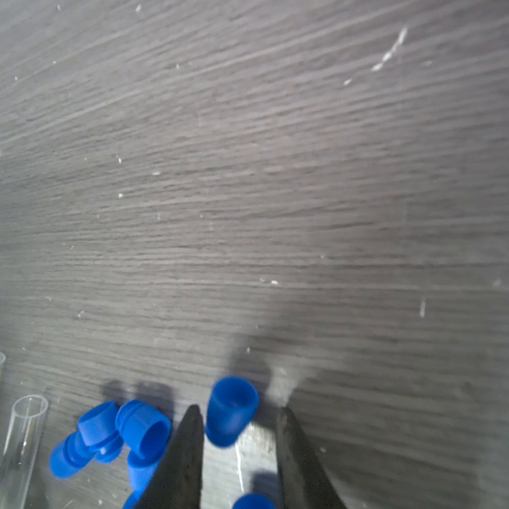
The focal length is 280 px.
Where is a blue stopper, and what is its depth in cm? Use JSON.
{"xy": [236, 398], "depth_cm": 9.1}
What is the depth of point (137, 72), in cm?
12.0
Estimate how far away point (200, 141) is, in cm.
10.8
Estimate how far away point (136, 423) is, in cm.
11.1
